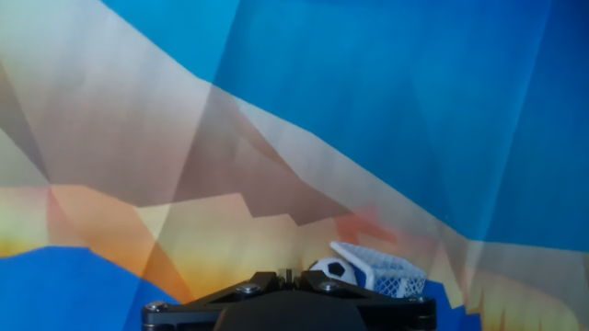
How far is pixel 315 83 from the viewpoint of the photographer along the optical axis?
26.3 centimetres

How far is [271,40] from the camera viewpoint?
9.93 inches

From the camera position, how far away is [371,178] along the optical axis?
0.28m

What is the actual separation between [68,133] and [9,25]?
60 millimetres

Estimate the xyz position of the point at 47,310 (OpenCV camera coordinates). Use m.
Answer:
(-0.135, 0.080, 0.225)

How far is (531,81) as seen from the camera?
316 mm

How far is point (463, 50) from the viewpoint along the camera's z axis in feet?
0.97

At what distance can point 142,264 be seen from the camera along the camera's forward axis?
23.8 cm

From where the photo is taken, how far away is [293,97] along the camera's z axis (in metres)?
0.26

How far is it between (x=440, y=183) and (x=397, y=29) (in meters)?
0.11

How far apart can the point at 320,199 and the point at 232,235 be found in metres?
0.06

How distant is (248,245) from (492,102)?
20.3 cm

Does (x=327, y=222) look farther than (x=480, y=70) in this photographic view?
No

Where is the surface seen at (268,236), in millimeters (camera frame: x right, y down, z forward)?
(-18, 47, 260)

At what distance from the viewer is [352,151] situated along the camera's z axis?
274 millimetres

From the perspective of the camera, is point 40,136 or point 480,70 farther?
point 480,70

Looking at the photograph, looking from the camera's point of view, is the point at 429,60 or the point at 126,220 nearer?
the point at 126,220
